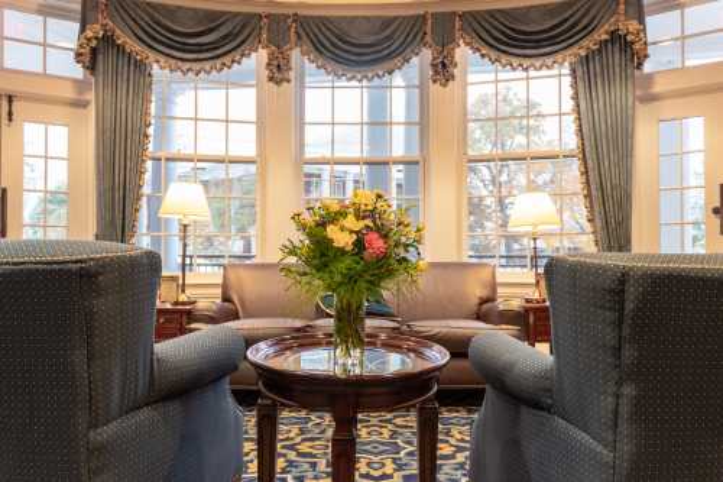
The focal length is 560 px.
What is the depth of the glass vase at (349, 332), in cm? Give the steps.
Edge pixels: (349, 299), (348, 376)
Real span ≈ 26.3 cm
Apparent span = sqrt((349 - 348)^2 + (376 - 299)^2) = 77 px
Depth = focal length * real span / apparent span = 560 * 26.3 / 77 = 191.3 cm
